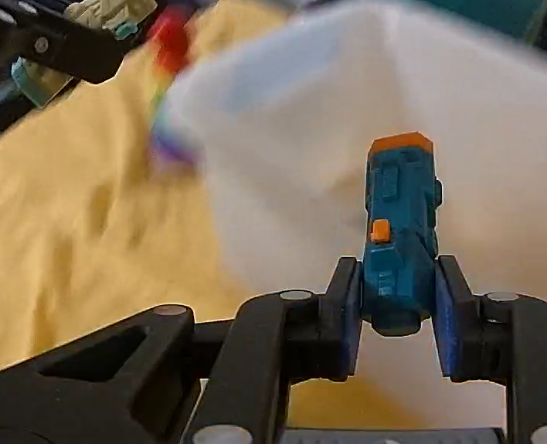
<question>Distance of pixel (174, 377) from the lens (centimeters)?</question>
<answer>8.4cm</answer>
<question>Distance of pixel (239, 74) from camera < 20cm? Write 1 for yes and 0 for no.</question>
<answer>0</answer>
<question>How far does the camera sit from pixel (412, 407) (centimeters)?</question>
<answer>28.9cm</answer>
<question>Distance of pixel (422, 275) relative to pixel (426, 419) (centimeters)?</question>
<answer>19.3cm</answer>
